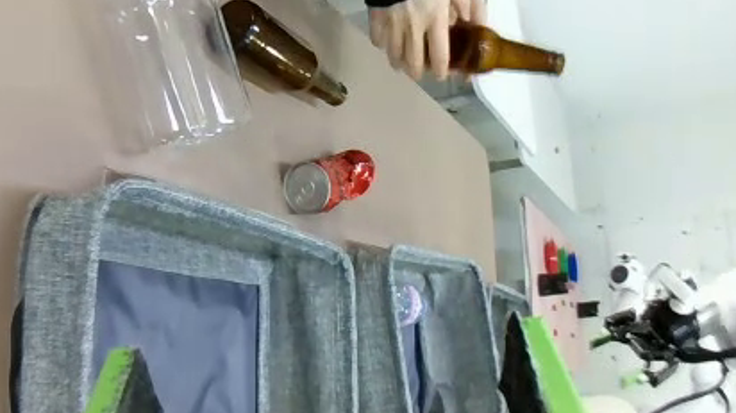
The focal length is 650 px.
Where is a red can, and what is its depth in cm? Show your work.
Pixel: (318, 185)
Edges: (323, 159), (336, 205)
Size in the image = √((336 - 323)² + (205 - 159)²) = 48 px
True size ≈ 4.6 cm
Distance = focal length × true size / size in the image = 650 × 4.6 / 48 = 62.3 cm
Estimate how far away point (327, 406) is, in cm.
53.0
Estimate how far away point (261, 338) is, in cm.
55.3
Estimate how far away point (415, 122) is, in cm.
98.1
